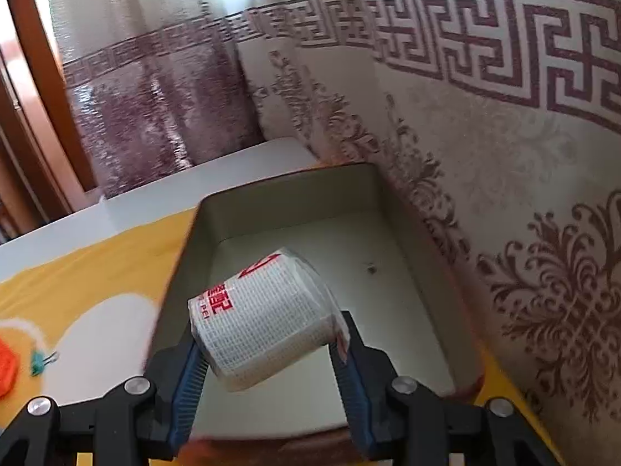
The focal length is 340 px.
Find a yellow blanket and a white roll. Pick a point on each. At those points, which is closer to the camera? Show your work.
Yellow blanket: at (89, 303), depth ≈ 32.5 cm
White roll: at (255, 323), depth ≈ 9.5 cm
Comparison: 9.5 < 32.5
Closer to the camera: white roll
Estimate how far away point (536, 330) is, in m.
0.145
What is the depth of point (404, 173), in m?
0.218
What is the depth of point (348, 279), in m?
0.265
